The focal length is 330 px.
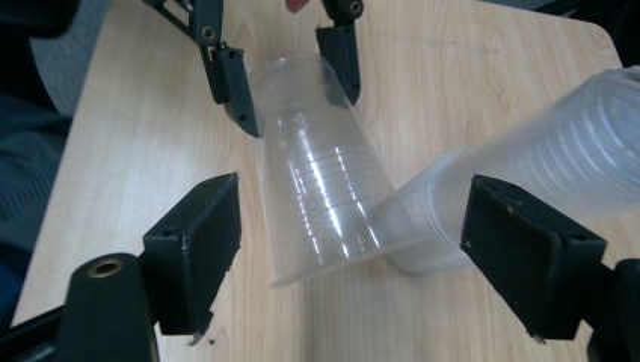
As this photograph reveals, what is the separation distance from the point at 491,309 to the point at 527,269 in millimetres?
235

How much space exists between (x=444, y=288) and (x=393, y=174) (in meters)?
0.105

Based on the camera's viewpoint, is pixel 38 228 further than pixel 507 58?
No

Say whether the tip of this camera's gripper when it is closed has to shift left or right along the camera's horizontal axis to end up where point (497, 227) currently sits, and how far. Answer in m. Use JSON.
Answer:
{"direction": "right", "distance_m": 0.037}

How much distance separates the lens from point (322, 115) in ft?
0.491

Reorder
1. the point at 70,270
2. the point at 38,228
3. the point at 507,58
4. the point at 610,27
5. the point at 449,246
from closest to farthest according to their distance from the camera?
the point at 449,246 < the point at 70,270 < the point at 38,228 < the point at 507,58 < the point at 610,27

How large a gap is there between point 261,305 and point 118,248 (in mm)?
107

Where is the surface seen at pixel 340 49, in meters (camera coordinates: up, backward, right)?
(0.067, -0.166, 0.011)

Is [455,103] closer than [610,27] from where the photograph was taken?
Yes

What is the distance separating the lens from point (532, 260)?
73 millimetres

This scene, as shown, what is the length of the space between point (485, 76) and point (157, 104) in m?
0.336

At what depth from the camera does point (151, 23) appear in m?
0.296

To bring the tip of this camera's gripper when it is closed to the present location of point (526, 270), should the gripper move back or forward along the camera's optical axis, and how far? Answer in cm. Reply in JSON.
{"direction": "back", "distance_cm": 3.8}

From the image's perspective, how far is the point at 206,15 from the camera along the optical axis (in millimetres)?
127

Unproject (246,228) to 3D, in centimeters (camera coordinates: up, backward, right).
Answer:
(-3.7, -25.0, -5.5)

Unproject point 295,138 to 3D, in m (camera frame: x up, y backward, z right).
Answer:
(0.019, -0.148, -0.011)

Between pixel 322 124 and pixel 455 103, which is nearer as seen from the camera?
pixel 322 124

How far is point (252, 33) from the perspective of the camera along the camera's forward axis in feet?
1.039

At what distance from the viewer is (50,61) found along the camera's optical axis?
0.891 meters

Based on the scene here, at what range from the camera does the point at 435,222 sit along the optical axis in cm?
18.8

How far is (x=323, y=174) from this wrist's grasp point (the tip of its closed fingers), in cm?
3.0

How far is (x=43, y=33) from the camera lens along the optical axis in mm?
257

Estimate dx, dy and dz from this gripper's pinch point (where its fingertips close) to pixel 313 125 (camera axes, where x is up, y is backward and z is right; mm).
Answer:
(31, -35, -12)

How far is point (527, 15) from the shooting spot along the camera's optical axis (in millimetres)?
418

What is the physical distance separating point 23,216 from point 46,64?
899 mm

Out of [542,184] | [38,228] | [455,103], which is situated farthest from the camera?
[455,103]

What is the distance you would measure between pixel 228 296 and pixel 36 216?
16.0cm
